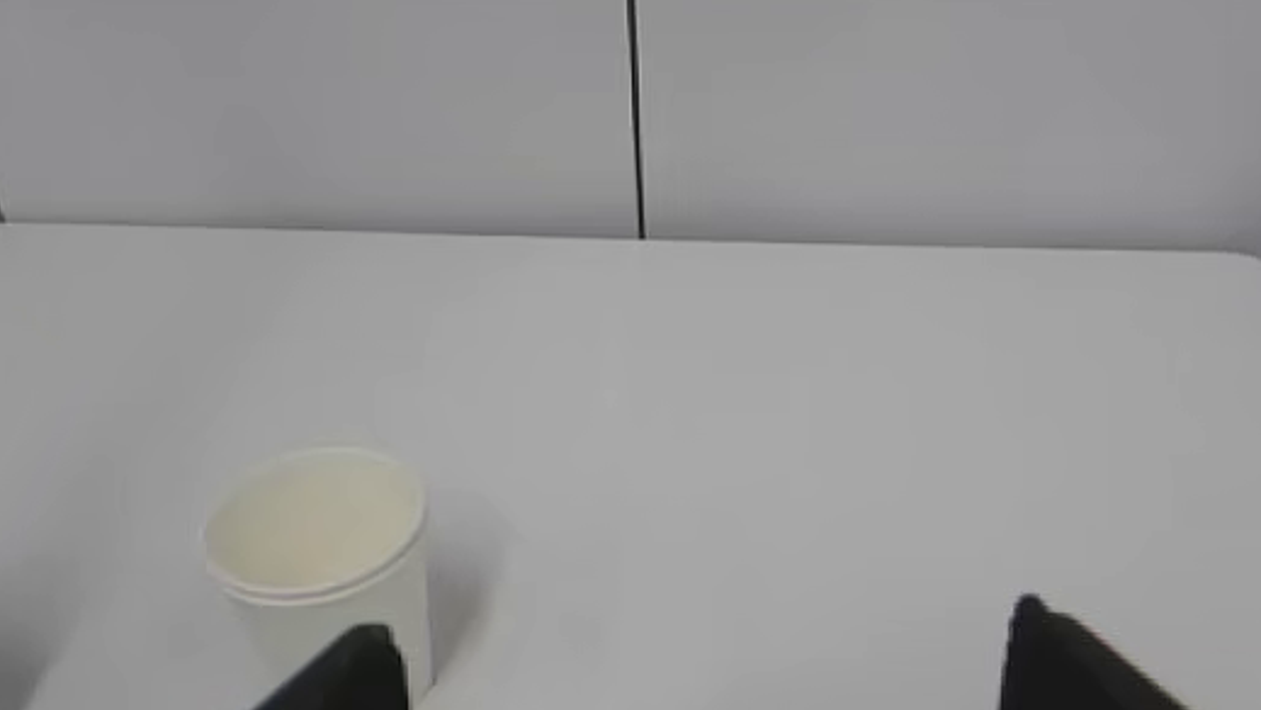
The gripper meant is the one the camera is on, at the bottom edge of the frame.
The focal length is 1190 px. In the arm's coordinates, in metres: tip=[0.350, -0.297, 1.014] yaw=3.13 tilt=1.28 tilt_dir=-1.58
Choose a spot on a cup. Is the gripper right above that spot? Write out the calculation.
Cup: at (321, 560)
Spot straight below the gripper: below the image
Gap right in the image ~ -0.134 m
Gap up in the image ~ 0.233 m
Image right, in the arm's axes = (cos(yaw), sin(yaw)) = (cos(3.13), sin(3.13)) = (-1.000, 0.012)
Image up, in the arm's axes = (-sin(yaw), cos(yaw)) = (-0.012, -1.000)
Move = gap right * image right + gap up * image up = -0.134 * (-1.000, 0.012) + 0.233 * (-0.012, -1.000) = (0.131, -0.235) m
Target = tip + move = (0.350, -0.297) + (0.131, -0.235) = (0.481, -0.532) m
Length of the move = sqrt(0.131**2 + (-0.235)**2) = 0.269 m
Lined up (within 0.02 m)? 0.269 >= 0.02, so no
